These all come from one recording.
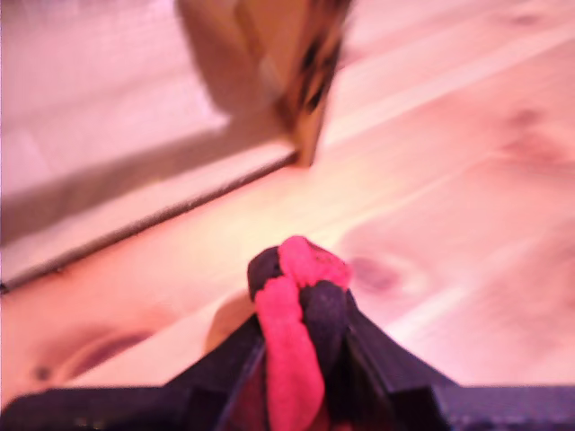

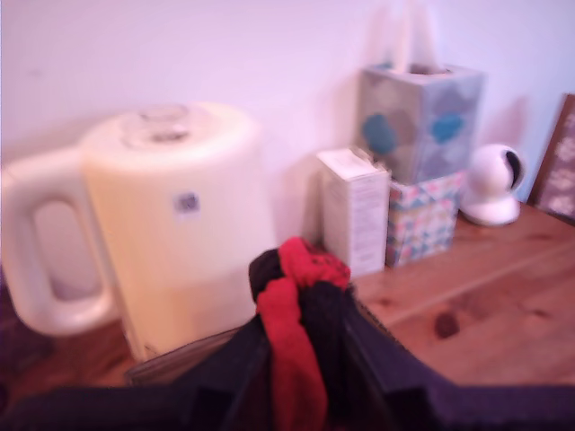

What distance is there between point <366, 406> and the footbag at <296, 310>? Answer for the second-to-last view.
It comes to 1.0 inches.

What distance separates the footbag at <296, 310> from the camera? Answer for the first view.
Estimated at 3.8 inches.

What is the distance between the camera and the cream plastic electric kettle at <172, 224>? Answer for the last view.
Somewhere near 11.2 inches.

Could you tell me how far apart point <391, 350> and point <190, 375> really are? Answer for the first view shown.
Roughly 1.7 inches in a straight line.

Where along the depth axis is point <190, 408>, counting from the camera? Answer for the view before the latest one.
Its depth is about 2.2 inches.

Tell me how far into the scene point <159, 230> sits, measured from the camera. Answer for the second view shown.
It's about 11.3 inches away.

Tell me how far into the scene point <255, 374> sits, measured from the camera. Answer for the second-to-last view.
Its depth is about 3.4 inches.

